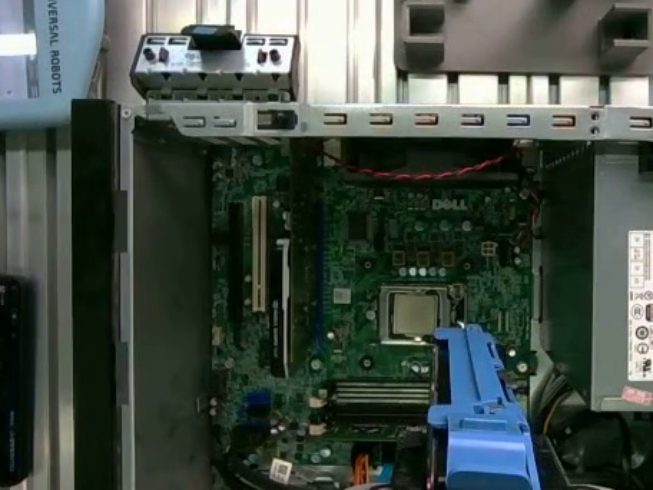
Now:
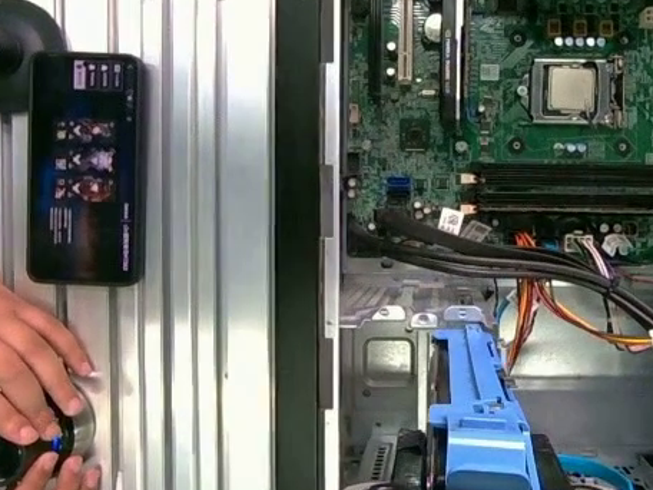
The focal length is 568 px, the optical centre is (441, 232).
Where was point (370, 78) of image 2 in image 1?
[231, 301]
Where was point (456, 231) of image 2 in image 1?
[285, 479]
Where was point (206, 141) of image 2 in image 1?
hidden
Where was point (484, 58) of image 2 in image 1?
[337, 282]
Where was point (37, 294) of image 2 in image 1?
out of view
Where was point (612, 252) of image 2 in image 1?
hidden
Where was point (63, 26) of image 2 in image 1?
out of view
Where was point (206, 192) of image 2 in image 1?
hidden
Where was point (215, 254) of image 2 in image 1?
hidden
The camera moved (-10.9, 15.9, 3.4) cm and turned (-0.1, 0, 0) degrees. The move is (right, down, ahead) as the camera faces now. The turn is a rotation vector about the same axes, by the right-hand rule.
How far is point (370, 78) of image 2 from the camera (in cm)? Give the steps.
Match in image 1: (231, 301)
Lens distortion: small
Corrected for the turn = (231, 301) rotated by (0.1, 0, 0) degrees = (231, 300)
Parallax in y = 300 - 78 = 222 px
Pixels from centre = 300 - 232 = 68 px
Depth = (focal length * move down - pixels from centre * move ahead) / parallax = (568 * 15.9 - 68 * 3.4) / 222 = (9031.2 - 231.2) / 222 = 8800 / 222 = 39.6 cm
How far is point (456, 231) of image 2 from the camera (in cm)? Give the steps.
Match in image 1: (285, 479)
Lens distortion: small
Corrected for the turn = (285, 479) rotated by (0.1, 0, 0) degrees = (285, 478)
Parallax in y = 478 - 231 = 247 px
Pixels from centre = 478 - 232 = 246 px
Depth = (focal length * move down - pixels from centre * move ahead) / parallax = (568 * 15.9 - 246 * 3.4) / 247 = (9031.2 - 836.4) / 247 = 8194.8 / 247 = 33.2 cm
